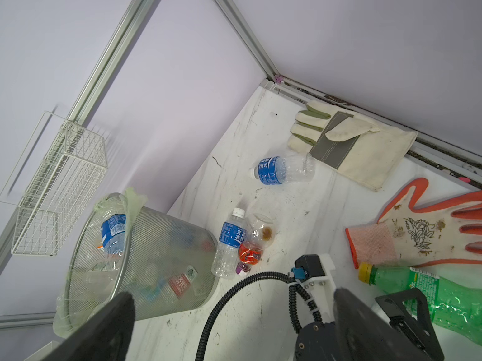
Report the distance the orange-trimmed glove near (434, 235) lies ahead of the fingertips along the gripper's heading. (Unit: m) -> 0.187 metres.
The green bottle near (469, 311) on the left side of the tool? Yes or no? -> No.
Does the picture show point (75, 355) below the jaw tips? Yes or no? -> Yes.
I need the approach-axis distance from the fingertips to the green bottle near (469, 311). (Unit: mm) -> 97 millimetres.
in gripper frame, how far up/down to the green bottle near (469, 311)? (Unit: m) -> Down by 0.162 metres.
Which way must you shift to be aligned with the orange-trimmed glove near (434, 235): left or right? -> Right.
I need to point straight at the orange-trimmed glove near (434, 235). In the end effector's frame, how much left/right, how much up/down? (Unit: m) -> Right by 0.315 metres / down by 0.128 metres.
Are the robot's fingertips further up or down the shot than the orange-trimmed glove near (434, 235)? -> Down.
